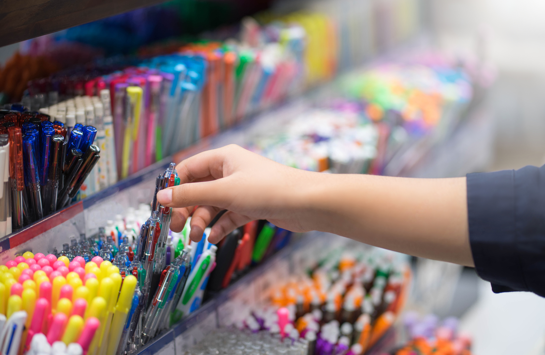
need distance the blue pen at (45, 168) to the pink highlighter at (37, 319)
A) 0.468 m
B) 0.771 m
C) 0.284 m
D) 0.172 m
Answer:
D) 0.172 m
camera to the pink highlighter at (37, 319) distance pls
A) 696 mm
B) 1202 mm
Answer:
A) 696 mm
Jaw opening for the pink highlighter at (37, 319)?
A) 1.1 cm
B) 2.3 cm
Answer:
A) 1.1 cm
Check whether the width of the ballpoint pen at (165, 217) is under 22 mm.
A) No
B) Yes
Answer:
B) Yes
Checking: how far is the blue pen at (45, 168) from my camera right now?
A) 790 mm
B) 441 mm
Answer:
A) 790 mm
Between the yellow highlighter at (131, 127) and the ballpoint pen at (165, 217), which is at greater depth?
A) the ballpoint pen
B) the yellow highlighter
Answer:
B) the yellow highlighter
